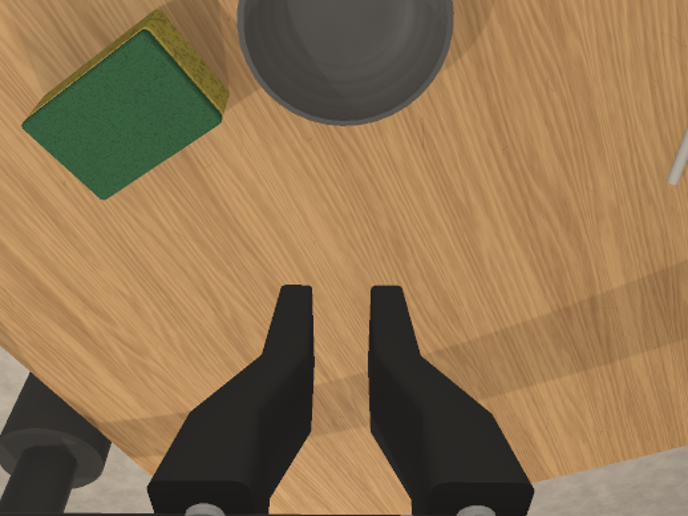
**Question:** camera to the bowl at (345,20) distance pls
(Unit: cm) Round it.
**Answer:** 33

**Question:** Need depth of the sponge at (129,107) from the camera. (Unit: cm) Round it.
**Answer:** 33

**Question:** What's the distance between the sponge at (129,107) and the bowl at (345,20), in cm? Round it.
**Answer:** 12

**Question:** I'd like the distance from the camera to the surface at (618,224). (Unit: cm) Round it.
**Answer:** 42

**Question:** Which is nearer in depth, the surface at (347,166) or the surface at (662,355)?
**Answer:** surface at (347,166)

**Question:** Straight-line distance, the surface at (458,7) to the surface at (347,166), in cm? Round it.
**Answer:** 11

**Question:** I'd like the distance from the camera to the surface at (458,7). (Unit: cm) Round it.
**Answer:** 33

